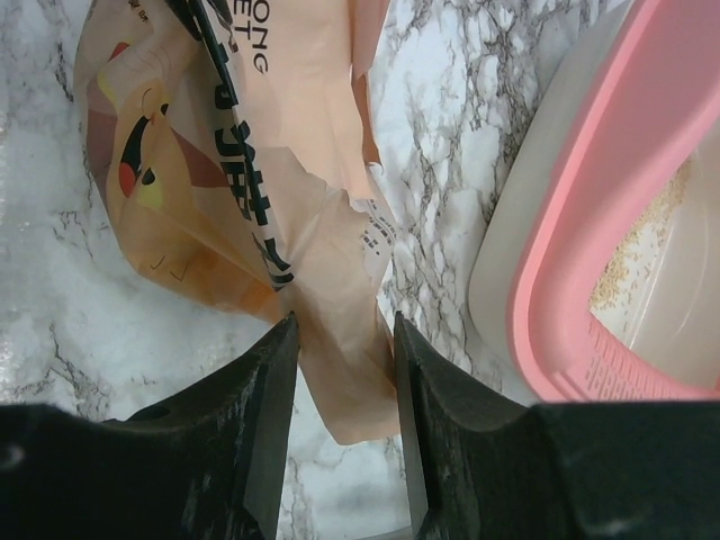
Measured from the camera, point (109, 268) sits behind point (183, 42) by 111 millimeters.
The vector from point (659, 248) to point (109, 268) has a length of 524 millimeters.
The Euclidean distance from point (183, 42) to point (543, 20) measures 370 millimeters.
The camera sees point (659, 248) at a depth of 479 millimeters.
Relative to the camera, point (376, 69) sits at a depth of 321 millimeters.
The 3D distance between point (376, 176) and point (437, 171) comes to 55 millimeters.
